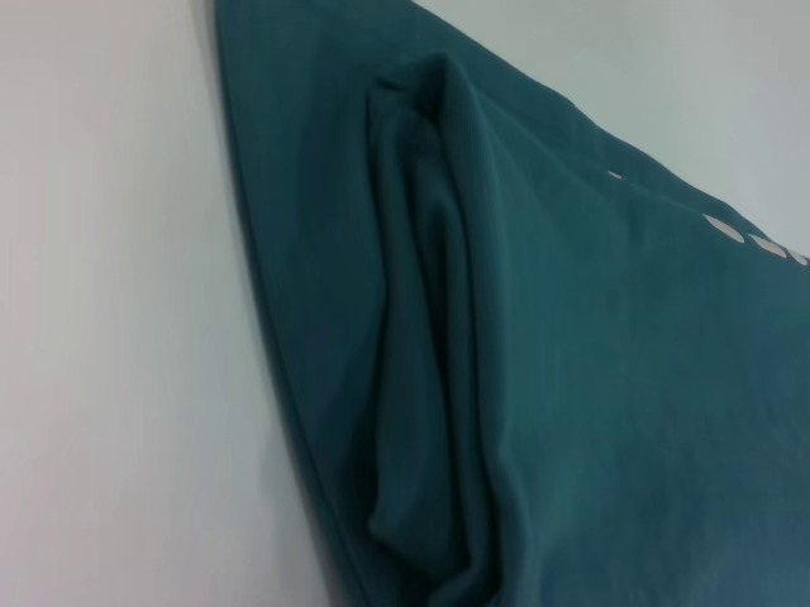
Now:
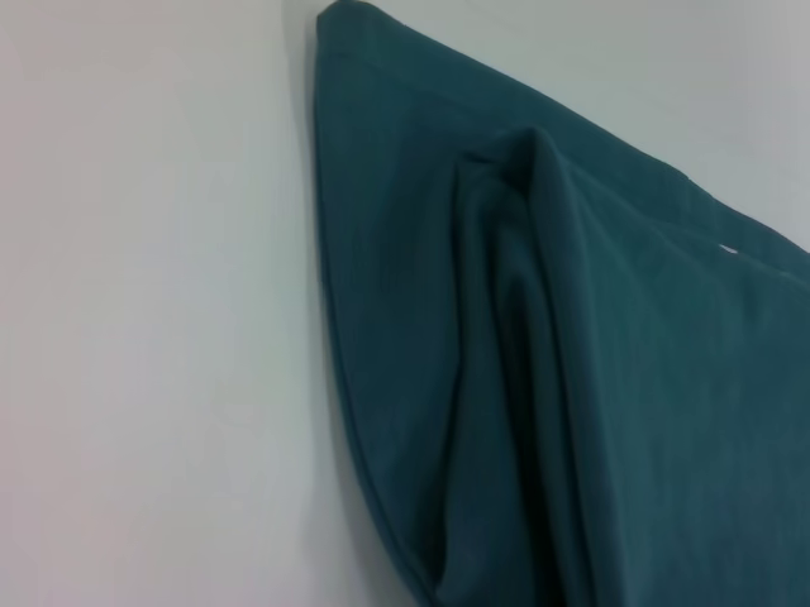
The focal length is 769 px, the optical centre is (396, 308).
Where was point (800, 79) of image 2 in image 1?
[678, 23]
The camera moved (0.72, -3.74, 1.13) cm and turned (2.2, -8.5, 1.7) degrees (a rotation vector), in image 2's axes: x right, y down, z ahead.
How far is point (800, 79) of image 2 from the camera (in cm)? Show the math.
Same point in image 1: (678, 23)
Lens distortion: small
Without the rotation = (678, 23) rotated by (-2.2, 8.5, -1.7) degrees = (802, 28)
Parallax in y = 28 - 79 = -51 px
Pixels from centre = 28 - 308 = -280 px
Depth = (focal length * move down - pixels from centre * move ahead) / parallax = (769 * (-3.74) - (-280) * 1.13) / (-51) = (-2876.06 - (-316.4)) / (-51) = -2559.66 / (-51) = 50.2 cm
